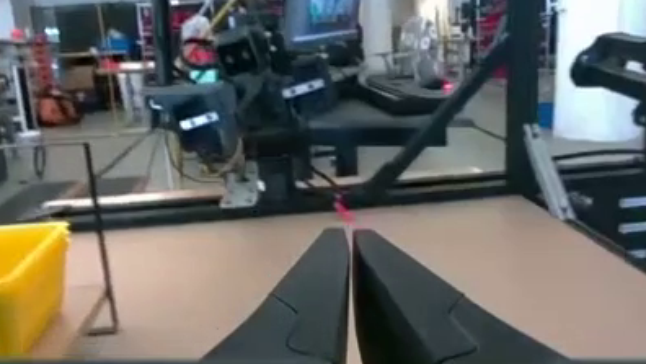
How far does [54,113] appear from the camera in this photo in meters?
4.243

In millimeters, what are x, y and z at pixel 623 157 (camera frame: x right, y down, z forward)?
(530, -44, 947)

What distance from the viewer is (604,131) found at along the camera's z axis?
3367 mm

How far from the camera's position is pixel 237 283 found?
63.9 centimetres

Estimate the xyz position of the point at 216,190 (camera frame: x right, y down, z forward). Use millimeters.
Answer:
(-180, 13, 884)

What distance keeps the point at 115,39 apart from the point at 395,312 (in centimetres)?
477.5

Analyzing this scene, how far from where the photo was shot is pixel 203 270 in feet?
2.211

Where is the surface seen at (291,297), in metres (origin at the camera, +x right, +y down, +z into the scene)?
(-0.005, 0.016, 0.075)

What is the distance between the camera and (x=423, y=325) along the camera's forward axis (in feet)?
0.220

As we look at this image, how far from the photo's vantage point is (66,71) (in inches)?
167.51

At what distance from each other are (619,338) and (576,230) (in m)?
0.250

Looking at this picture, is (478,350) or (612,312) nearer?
(478,350)

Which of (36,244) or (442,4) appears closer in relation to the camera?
(36,244)

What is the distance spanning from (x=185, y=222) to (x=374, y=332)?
775 mm

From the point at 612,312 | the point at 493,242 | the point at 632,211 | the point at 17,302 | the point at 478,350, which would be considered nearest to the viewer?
the point at 478,350

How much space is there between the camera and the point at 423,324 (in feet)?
0.222

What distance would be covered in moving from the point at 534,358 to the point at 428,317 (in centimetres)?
1.4

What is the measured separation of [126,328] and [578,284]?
1.617 ft

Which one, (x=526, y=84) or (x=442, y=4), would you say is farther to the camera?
(x=442, y=4)

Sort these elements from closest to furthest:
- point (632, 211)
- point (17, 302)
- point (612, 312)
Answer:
1. point (17, 302)
2. point (612, 312)
3. point (632, 211)

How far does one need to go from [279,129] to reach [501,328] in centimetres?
72.1

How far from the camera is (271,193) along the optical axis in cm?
85.3

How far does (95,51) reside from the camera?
169.82 inches
